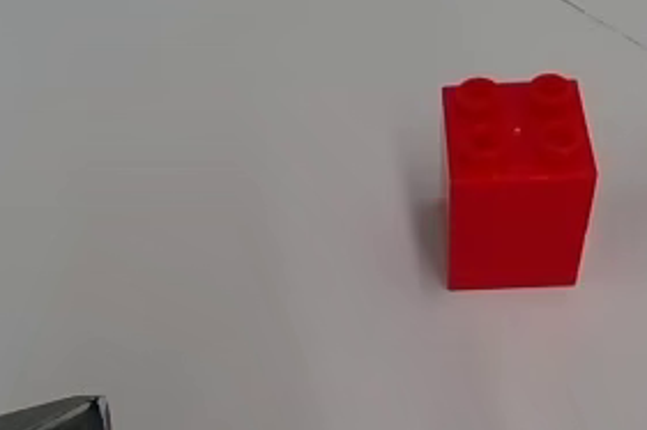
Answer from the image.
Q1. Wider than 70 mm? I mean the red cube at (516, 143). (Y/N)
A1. N

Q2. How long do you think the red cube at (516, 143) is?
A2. I'd put the red cube at (516, 143) at 46 mm.

